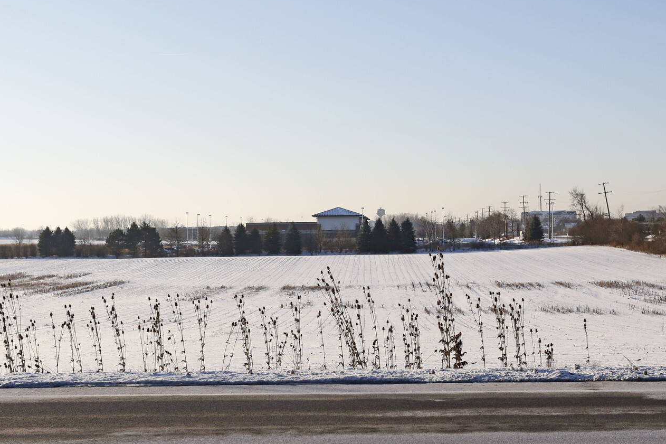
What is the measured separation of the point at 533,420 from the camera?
8121mm

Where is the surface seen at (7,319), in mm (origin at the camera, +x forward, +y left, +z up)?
(28752, 13266, -4019)

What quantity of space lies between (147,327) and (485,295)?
21.5m

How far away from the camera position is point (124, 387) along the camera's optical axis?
426 inches

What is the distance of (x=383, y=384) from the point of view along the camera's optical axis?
35.5ft

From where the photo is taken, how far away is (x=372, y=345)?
14.7m

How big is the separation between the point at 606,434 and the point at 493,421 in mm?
1268

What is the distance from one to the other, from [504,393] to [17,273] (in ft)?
215

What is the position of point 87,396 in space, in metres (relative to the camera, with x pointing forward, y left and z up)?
(10.05, 3.53, -2.52)

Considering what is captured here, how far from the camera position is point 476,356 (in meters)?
18.1

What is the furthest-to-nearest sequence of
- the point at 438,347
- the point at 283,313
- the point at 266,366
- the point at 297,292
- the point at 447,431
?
the point at 297,292, the point at 283,313, the point at 438,347, the point at 266,366, the point at 447,431

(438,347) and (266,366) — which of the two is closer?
(266,366)

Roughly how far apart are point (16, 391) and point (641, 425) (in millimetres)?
8718

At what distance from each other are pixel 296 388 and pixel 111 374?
333 centimetres

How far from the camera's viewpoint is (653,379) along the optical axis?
1081 centimetres

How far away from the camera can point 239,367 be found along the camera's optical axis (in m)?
15.6

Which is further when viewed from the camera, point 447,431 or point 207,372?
point 207,372

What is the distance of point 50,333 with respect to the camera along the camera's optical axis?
25.9 m

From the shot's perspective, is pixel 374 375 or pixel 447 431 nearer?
pixel 447 431

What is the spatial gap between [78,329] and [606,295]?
28598 millimetres

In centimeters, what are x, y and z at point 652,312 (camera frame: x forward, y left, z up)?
(3082, -1437, -409)

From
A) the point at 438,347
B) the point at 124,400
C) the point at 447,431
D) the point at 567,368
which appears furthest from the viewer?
the point at 438,347

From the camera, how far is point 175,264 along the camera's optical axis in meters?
76.2
